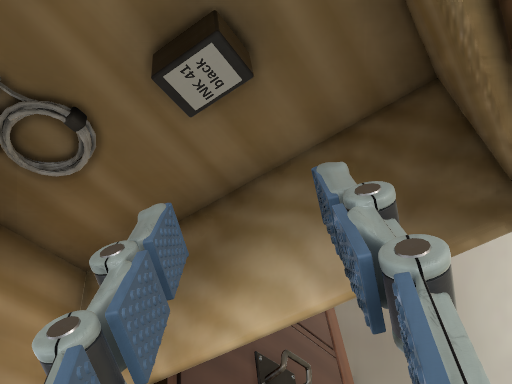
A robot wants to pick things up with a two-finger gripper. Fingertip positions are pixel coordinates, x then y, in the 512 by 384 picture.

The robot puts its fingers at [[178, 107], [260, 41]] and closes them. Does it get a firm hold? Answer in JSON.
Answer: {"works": true}

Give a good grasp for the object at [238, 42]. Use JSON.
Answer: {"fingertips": [[159, 19], [248, 86]]}

